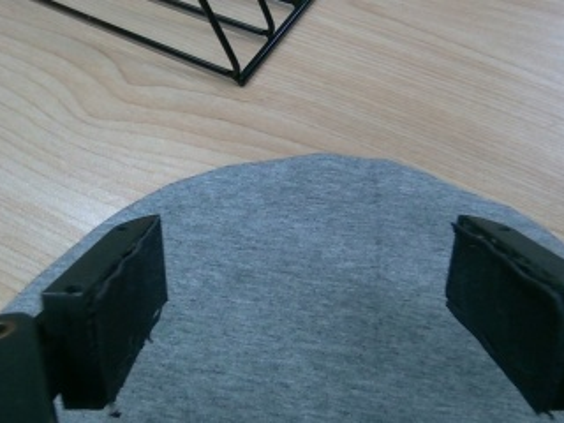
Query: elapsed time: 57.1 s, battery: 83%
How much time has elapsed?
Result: 57.1 seconds have elapsed.
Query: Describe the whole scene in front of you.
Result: A grey piece of fabric with a rounded edge lies on a light wood-grain surface, filling much of the lower part of the view. Two dark gripper fingers reach in from the left and right sides over the fabric. At the top, part of a black wire frame rests on the surface.
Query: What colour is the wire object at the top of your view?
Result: Black.
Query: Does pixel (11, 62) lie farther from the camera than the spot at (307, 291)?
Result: Yep
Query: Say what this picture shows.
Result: It shows a gripper's two dark fingers over a grey fabric item on a wood-grain surface, with the corner of a black wire frame behind it.
